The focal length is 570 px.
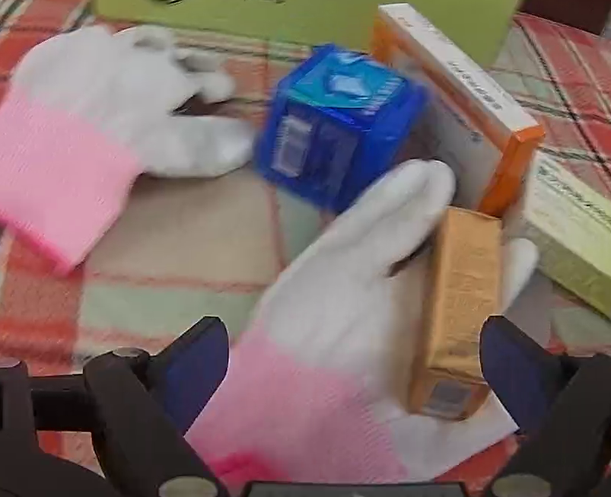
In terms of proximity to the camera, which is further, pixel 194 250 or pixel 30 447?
pixel 194 250

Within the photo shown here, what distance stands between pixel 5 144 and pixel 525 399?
8.11 inches

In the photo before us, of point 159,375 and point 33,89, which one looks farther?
point 33,89

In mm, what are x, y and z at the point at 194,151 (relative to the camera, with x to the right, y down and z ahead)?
(-47, -40, 234)

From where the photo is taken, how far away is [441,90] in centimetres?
25.6

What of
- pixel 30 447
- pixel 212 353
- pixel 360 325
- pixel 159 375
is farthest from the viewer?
pixel 360 325

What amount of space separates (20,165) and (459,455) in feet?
0.66

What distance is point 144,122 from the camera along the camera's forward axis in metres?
0.22

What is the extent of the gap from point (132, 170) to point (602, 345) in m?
0.23

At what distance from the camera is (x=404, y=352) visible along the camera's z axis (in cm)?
20.4

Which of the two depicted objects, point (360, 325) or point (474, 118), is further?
point (474, 118)

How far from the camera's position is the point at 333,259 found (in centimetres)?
20.9

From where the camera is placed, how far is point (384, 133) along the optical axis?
0.734ft

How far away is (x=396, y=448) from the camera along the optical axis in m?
0.19

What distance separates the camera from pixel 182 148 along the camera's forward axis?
229 millimetres

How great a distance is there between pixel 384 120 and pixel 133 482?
0.19 metres

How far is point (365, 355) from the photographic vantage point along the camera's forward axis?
0.20 metres

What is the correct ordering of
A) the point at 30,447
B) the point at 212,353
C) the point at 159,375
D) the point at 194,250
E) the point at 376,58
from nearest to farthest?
the point at 30,447, the point at 159,375, the point at 212,353, the point at 194,250, the point at 376,58

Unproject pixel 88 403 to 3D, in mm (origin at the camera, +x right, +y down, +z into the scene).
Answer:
(-37, 27, 90)

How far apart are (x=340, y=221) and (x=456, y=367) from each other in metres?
0.07

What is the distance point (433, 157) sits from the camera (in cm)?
26.9

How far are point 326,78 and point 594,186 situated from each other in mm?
209

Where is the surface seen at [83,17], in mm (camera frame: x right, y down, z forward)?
(-145, -143, 319)
